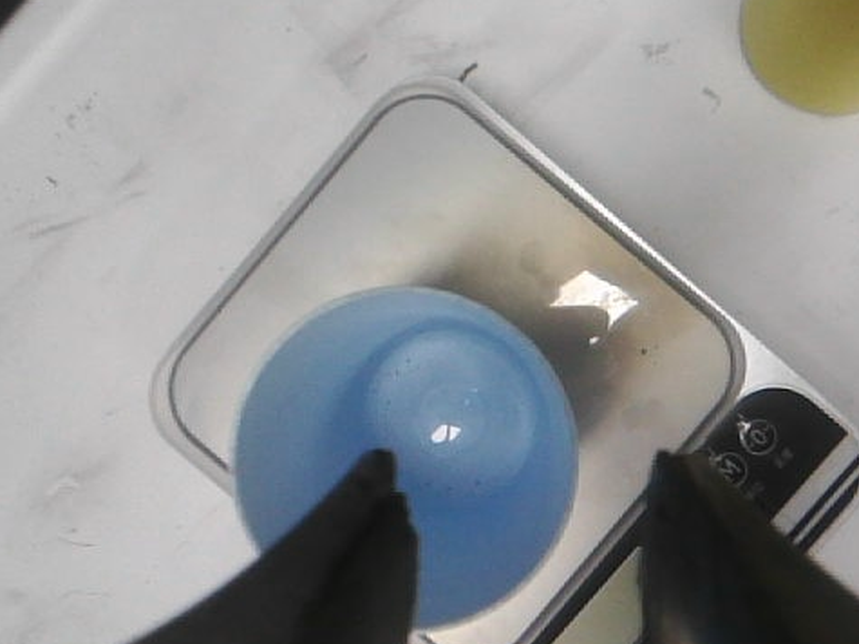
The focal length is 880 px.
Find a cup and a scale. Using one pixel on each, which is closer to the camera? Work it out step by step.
Cup: at (413, 371), depth ≈ 23.2 cm
Scale: at (436, 198), depth ≈ 26.9 cm
Compare the depths: 23.2 < 26.9
Answer: cup
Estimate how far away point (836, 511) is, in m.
0.281
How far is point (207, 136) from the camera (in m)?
0.307
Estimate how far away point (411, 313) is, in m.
0.198
